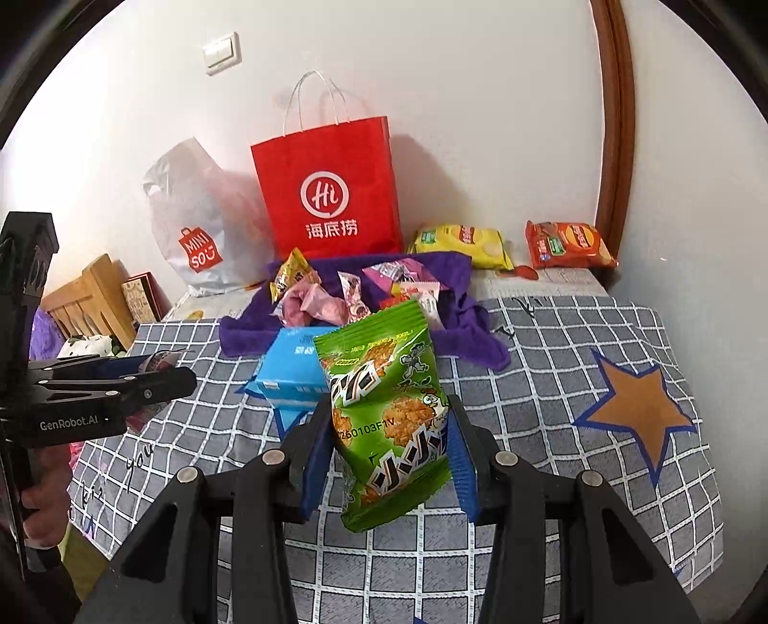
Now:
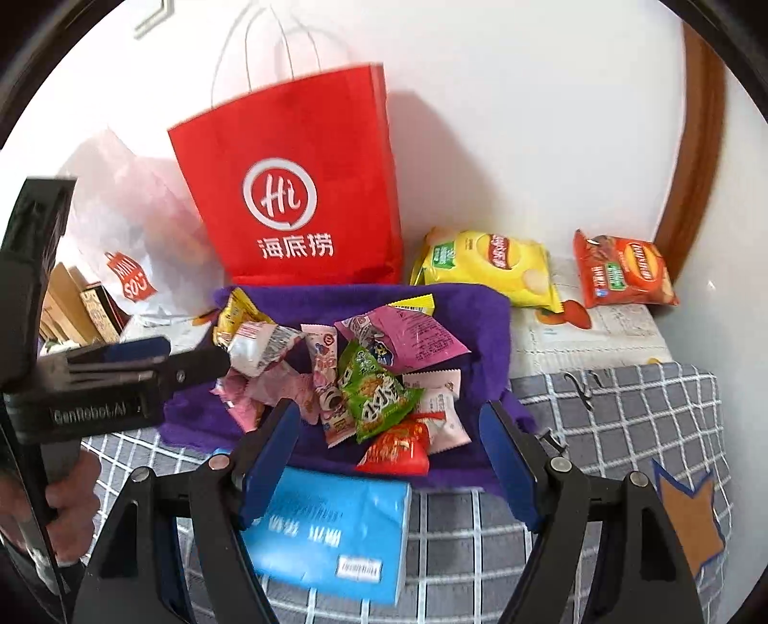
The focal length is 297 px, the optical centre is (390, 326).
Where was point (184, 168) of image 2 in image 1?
[259, 174]
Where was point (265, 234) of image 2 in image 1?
[312, 220]
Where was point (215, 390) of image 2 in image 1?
[273, 313]
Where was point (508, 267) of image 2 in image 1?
[472, 242]
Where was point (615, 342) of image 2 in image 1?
[556, 286]
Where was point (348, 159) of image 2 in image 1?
[368, 173]
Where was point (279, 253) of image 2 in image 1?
[320, 234]
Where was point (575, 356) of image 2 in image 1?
[523, 292]
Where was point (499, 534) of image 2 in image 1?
[472, 380]
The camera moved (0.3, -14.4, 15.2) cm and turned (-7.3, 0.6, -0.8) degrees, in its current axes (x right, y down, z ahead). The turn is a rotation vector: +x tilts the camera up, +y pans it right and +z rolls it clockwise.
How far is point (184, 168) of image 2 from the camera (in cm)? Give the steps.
Same point in image 1: (259, 174)
Lens distortion: too large to triangulate
Depth ≈ 23.4 cm
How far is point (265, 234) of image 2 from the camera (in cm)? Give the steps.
Same point in image 1: (312, 220)
Lens distortion: too large to triangulate
Depth ≈ 30.7 cm
